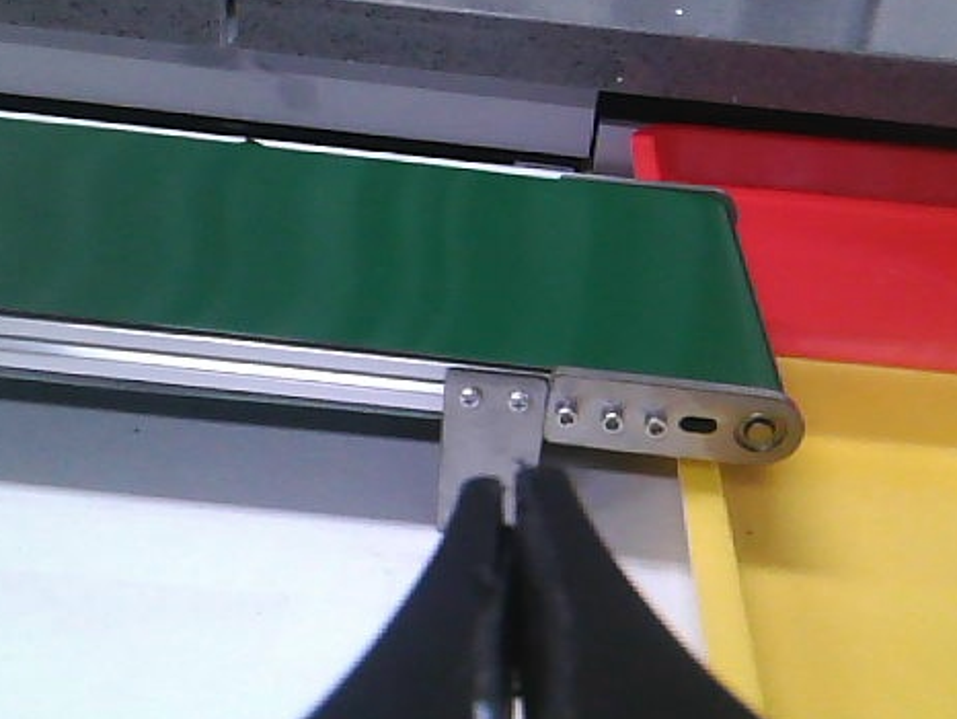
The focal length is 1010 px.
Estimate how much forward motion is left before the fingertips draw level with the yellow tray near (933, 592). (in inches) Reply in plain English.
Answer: Ignoring sideways offset, the yellow tray near (933, 592) is ahead of the fingertips along the gripper's axis by 7.4in.
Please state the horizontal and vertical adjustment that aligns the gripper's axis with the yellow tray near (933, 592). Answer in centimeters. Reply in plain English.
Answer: To line the gripper up with the yellow tray near (933, 592) in its own frame, it should move 14.0cm right and 15.0cm down.
